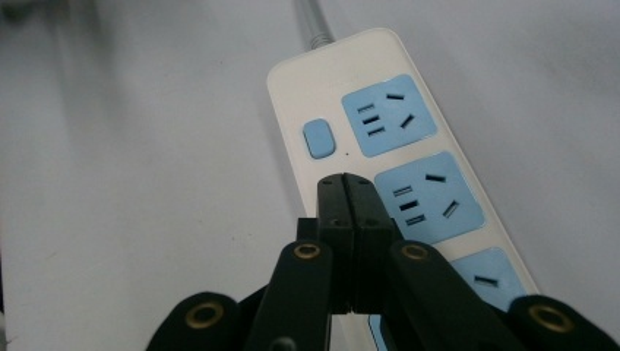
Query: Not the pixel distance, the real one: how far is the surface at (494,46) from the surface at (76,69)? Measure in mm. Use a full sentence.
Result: The surface at (494,46) and the surface at (76,69) are 278mm apart.
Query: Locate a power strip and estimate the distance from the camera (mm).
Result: (322,81), 154mm
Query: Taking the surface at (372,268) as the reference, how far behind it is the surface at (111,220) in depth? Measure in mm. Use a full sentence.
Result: How much farther the surface at (111,220) is than the surface at (372,268) from the camera: 109mm.
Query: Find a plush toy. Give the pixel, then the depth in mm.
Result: I don't see the plush toy anywhere in the frame.
